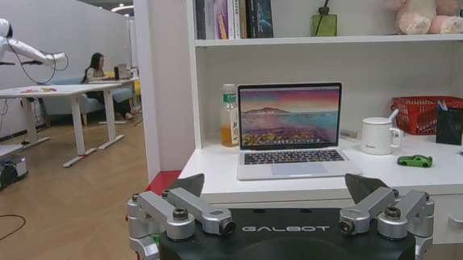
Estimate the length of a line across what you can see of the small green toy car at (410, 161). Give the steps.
Physical size ≈ 8.5 cm
Endpoints: (397, 161), (432, 161)
Size in the image = 432 − 397 = 35 px
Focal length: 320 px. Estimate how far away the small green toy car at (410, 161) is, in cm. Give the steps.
Depth = focal length × physical size / size in the image = 320 × 8.5 / 35 = 77.7 cm
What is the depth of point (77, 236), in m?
1.930
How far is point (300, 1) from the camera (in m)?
1.191
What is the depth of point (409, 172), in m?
0.782
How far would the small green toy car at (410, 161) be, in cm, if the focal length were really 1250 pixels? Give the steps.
Depth = focal length × physical size / size in the image = 1250 × 8.5 / 35 = 303.6 cm
